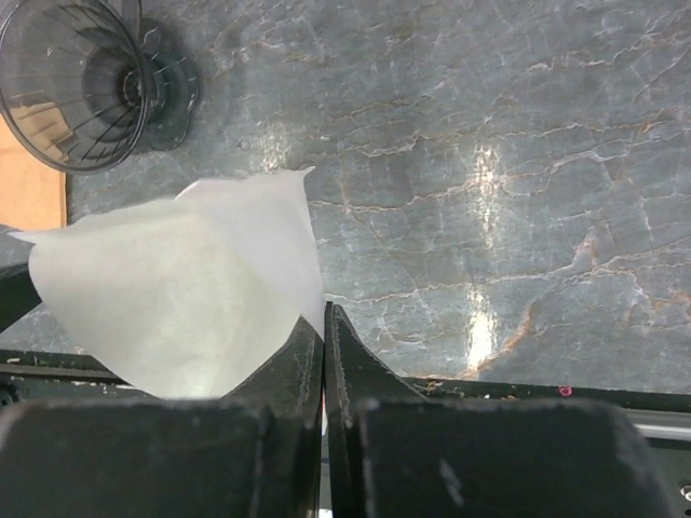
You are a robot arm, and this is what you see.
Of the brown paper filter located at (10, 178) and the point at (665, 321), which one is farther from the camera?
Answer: the brown paper filter located at (10, 178)
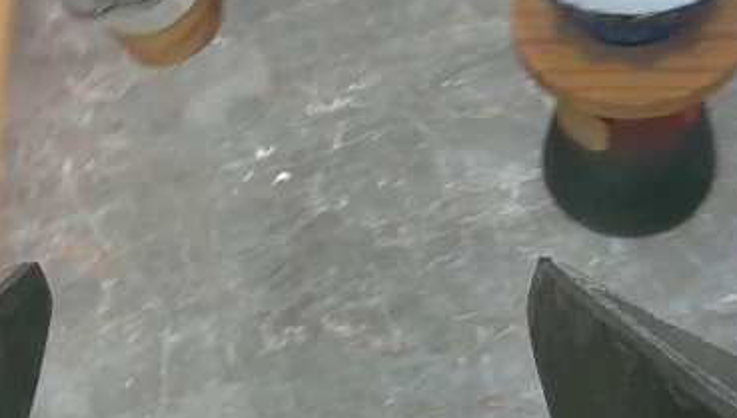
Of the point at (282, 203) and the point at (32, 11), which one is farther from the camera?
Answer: the point at (32, 11)
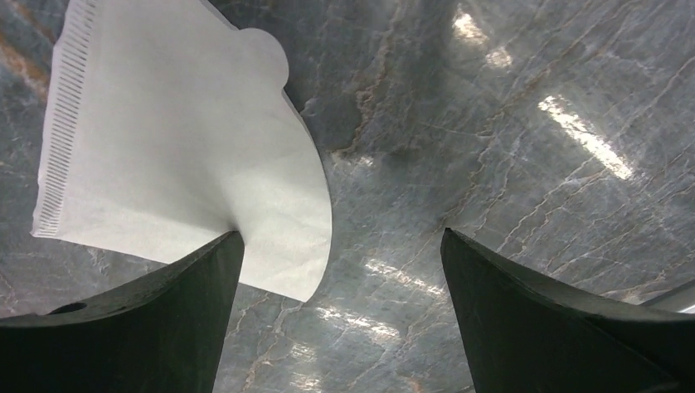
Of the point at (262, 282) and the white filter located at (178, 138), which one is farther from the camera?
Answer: the point at (262, 282)
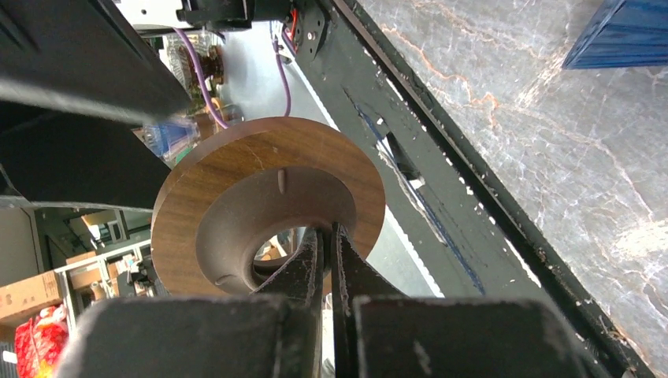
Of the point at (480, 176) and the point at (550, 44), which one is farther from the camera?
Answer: the point at (480, 176)
